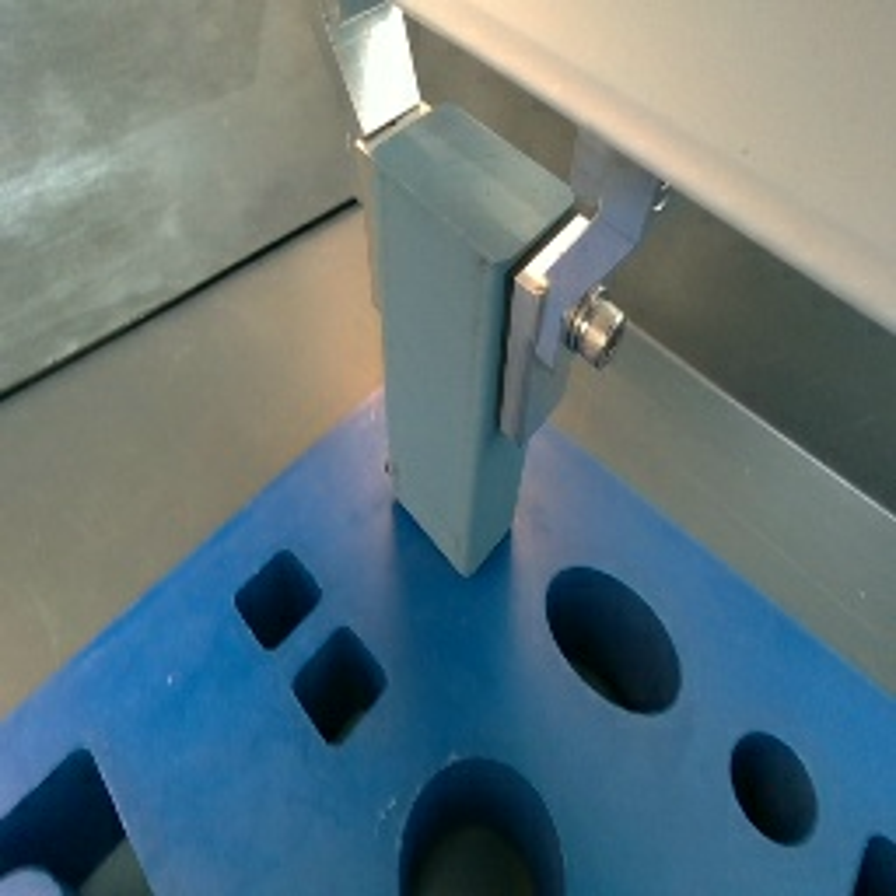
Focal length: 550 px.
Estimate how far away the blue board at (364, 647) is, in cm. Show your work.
Actual size ≈ 23.0 cm
Edges: (92, 647), (820, 647)
Apparent size = 820 − 92 = 728 px
Depth = focal length × actual size / apparent size = 550 × 23.0 / 728 = 17.4 cm
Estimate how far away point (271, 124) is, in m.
0.381
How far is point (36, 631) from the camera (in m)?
0.231
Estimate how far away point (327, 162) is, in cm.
39.9
